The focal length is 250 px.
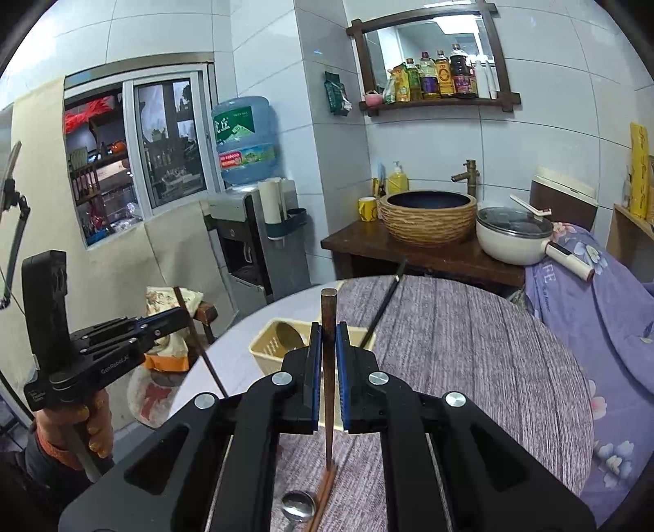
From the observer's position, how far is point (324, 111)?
3.061 feet

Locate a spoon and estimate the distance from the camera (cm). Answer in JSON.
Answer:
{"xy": [288, 337], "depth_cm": 33.0}

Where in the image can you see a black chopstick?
[382,307]

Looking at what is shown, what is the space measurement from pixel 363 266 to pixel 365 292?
0.45 meters

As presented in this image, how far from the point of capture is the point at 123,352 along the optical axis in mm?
120

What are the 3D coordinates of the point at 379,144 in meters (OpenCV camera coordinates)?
(0.272, -0.611, 1.164)

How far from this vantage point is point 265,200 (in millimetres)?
923

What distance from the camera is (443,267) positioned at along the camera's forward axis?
73.8 centimetres

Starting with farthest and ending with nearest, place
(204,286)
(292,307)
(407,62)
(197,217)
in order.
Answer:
1. (204,286)
2. (197,217)
3. (407,62)
4. (292,307)

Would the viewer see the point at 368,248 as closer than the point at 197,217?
Yes

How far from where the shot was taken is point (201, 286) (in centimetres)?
116.6

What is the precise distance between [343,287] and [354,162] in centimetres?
74.3

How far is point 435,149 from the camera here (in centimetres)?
99.8

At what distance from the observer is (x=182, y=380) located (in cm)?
54.4

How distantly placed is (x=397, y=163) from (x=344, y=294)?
0.81m

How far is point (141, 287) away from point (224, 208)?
53.4 centimetres

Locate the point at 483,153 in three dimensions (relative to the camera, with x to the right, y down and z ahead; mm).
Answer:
(681, -479, 863)

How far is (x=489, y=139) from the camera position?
81.5 cm

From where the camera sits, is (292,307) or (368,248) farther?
(368,248)
